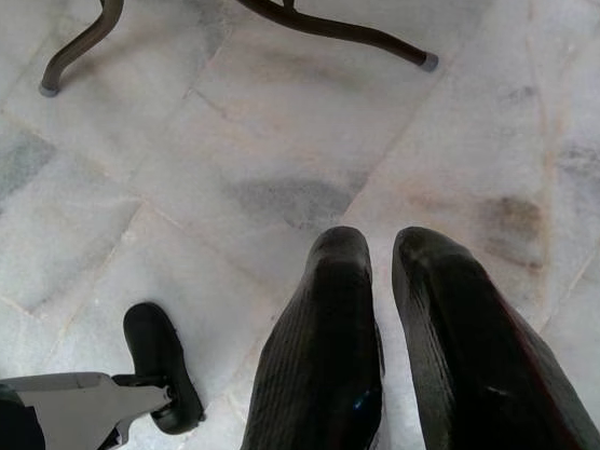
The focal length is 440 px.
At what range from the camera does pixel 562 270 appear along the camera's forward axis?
623 mm

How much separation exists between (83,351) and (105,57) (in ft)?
1.59

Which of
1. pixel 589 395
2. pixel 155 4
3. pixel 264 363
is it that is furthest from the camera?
pixel 155 4

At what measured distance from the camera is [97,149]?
726 mm

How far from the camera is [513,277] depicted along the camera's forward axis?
628 mm

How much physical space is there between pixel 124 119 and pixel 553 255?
70.9cm

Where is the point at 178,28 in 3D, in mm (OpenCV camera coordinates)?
(-205, -333, 734)

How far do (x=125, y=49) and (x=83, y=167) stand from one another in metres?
0.21

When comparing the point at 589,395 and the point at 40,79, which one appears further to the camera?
the point at 40,79

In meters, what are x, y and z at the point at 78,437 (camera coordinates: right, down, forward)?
(-0.201, 0.193, 0.405)

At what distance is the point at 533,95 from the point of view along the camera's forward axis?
2.140 ft

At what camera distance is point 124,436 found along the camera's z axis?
0.47 m

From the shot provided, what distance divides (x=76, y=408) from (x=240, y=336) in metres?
0.27

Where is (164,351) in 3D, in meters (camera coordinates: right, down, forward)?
(-0.196, 0.183, 0.639)

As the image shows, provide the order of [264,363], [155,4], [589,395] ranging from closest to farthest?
[264,363], [589,395], [155,4]

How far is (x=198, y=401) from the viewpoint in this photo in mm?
646

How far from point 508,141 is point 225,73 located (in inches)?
18.30

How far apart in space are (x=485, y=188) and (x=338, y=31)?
0.32 metres

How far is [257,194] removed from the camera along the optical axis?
68.0 cm

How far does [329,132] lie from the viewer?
680 millimetres

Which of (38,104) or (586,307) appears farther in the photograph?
(38,104)

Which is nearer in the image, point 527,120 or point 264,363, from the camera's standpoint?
point 264,363

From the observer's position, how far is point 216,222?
683 mm
